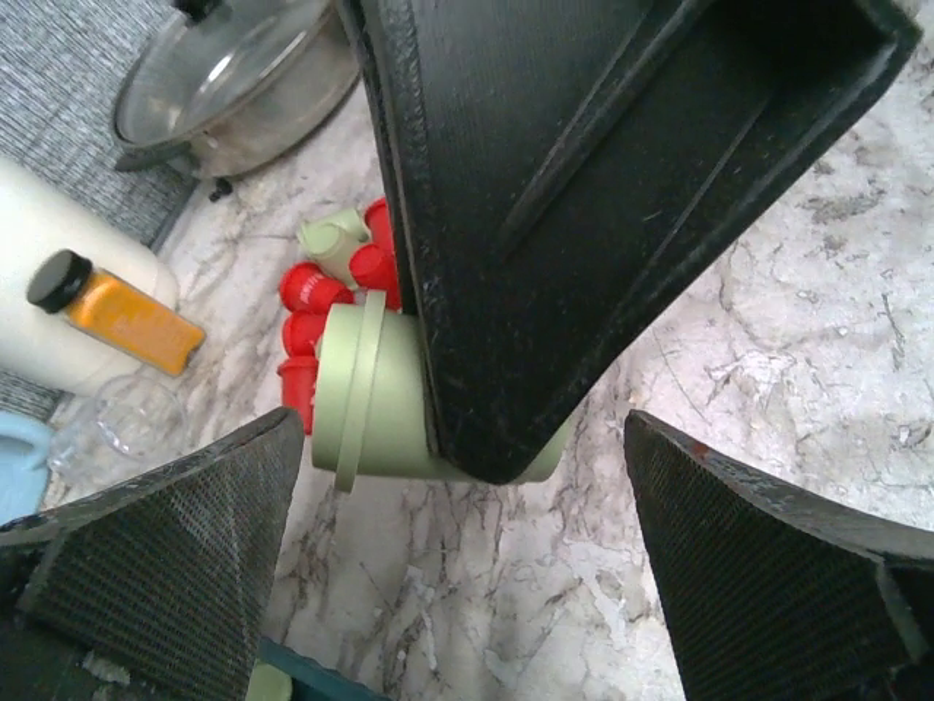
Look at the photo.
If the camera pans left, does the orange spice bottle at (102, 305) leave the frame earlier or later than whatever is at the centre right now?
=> later
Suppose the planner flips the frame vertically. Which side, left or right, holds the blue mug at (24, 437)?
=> left
